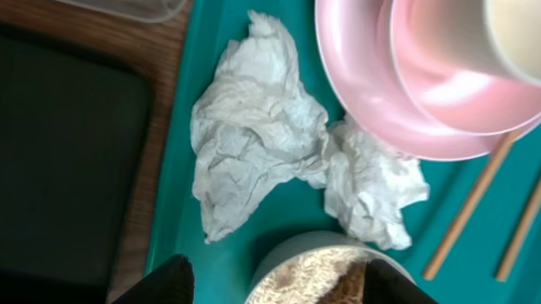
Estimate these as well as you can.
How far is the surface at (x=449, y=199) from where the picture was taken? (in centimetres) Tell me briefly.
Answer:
Its depth is about 25.7 centimetres.
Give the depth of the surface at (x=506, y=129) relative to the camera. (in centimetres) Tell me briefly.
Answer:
That's 19.4 centimetres.
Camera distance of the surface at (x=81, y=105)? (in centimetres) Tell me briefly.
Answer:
The camera is 21.9 centimetres from the surface at (x=81, y=105).
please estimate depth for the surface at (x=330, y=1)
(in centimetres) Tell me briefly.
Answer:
Close to 20.7 centimetres.
